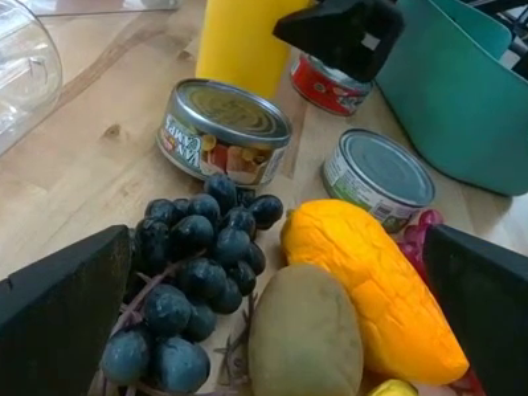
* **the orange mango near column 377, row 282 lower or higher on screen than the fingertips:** lower
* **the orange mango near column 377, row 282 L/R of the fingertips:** right
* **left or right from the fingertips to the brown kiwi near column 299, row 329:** right
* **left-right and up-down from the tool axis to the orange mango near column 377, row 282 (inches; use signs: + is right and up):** 2, -3
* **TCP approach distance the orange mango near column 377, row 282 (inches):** 3
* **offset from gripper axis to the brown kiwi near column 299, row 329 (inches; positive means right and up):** 1, -3
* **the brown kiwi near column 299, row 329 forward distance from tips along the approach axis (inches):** 2
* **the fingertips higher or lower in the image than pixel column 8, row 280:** higher
